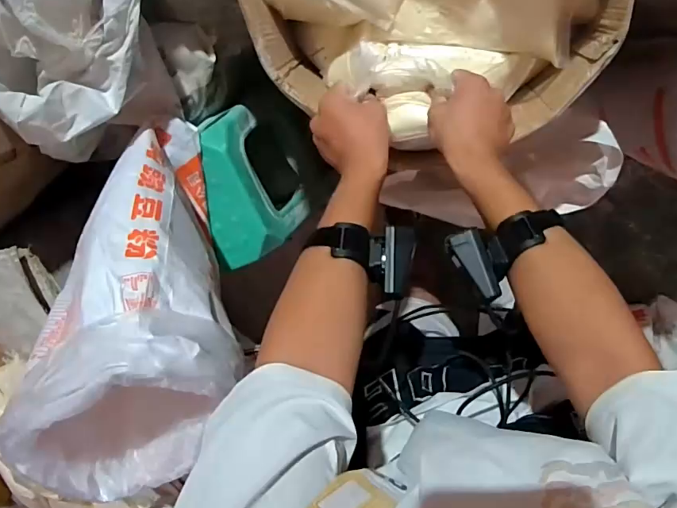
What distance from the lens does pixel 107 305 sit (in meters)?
0.565

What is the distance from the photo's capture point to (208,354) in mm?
556

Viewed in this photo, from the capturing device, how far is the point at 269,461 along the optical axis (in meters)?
0.314

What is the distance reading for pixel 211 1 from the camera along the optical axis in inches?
30.72

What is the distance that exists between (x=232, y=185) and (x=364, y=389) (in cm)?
46.3

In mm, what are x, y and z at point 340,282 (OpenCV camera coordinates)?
(1, 25, 430)

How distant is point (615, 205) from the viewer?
1.275 m

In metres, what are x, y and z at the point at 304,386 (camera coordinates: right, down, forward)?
(-0.029, 0.102, 0.371)

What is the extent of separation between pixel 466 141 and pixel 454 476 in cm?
31.3

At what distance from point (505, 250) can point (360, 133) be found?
18.8 cm

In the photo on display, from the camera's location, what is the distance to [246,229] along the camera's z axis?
948 mm

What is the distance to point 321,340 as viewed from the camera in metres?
0.394

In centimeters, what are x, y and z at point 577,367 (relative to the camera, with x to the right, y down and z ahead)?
(18.9, 9.7, 35.7)

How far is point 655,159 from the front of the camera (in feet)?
2.502

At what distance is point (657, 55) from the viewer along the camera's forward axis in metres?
0.889
